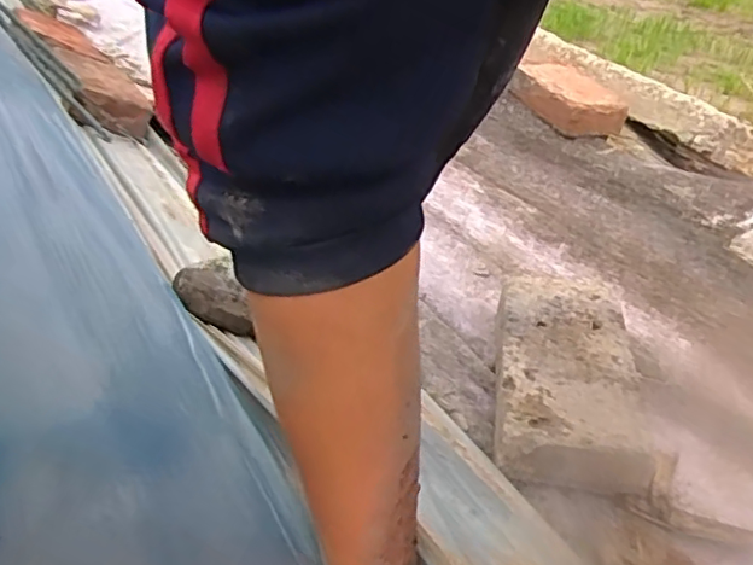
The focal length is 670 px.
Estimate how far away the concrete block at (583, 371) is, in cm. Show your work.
Edges: (572, 281), (572, 487)
Physical span ≈ 18.4 cm
Apparent span = 487 - 281 = 206 px
Distance from the camera = focal length · physical span / apparent span = 670 · 18.4 / 206 = 59.8 cm
